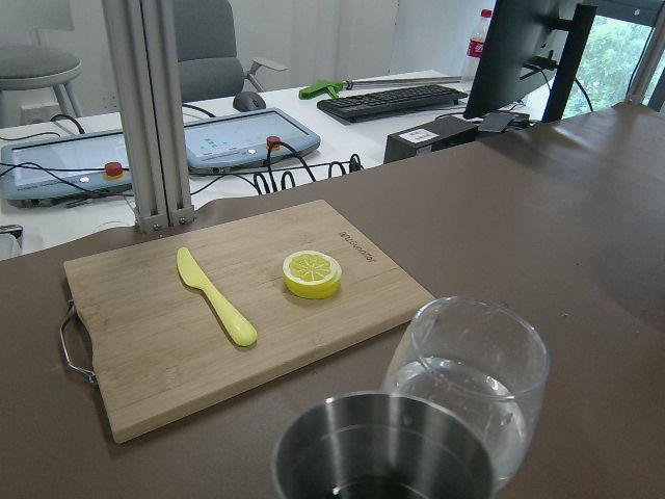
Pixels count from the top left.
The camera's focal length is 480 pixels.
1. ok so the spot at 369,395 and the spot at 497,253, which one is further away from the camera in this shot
The spot at 497,253
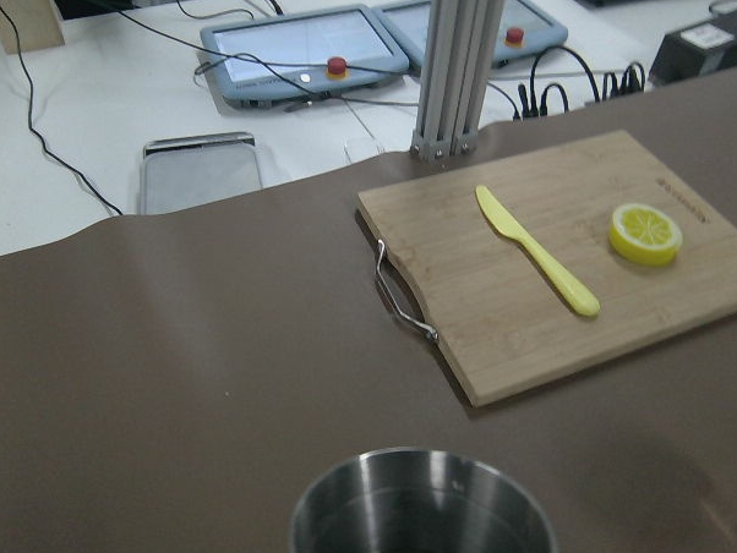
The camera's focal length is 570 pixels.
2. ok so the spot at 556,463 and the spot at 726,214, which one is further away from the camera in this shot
The spot at 726,214
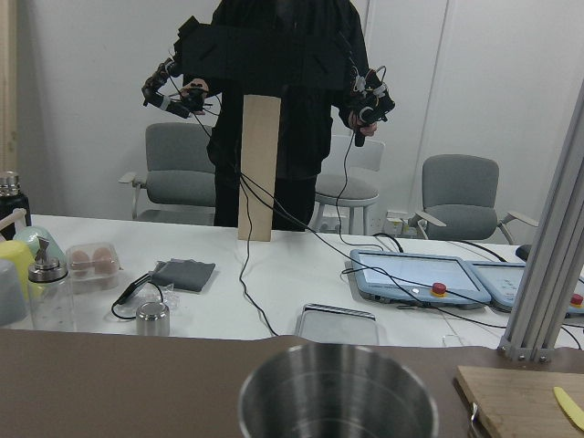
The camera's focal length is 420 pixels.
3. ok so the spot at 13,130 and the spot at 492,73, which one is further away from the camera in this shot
The spot at 492,73
